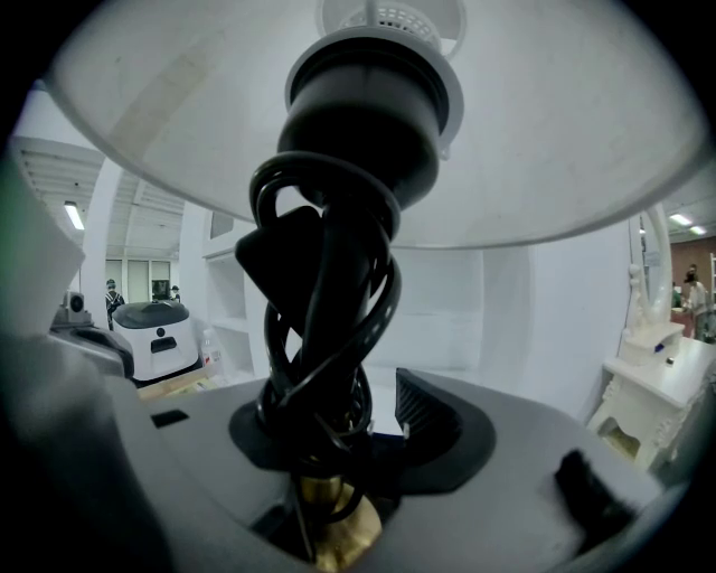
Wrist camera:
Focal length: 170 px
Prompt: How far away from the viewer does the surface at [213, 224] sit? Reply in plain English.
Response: Seen from the camera, the surface at [213, 224] lies at a depth of 20.3 in.

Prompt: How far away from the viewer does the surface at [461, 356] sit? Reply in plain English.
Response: Seen from the camera, the surface at [461, 356] lies at a depth of 19.8 in.

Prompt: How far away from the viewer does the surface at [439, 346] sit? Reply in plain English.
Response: Seen from the camera, the surface at [439, 346] lies at a depth of 20.8 in.

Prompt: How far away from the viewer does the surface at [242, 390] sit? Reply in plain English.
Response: Seen from the camera, the surface at [242, 390] lies at a depth of 2.5 in.

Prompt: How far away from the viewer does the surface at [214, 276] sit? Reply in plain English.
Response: Seen from the camera, the surface at [214, 276] lies at a depth of 22.1 in.

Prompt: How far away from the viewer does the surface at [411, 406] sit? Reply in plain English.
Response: Seen from the camera, the surface at [411, 406] lies at a depth of 3.3 in.

